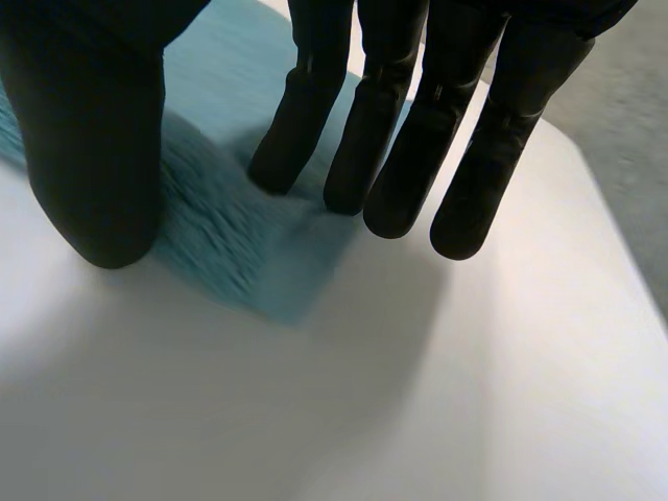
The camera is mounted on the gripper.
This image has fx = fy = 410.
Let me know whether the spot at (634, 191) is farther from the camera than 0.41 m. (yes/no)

Yes

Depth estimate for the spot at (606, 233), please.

0.326 m

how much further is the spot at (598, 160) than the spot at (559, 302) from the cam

0.367 m

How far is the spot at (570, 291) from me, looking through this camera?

0.225 m

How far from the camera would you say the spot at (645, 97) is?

0.525 m

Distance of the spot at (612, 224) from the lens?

0.348 m

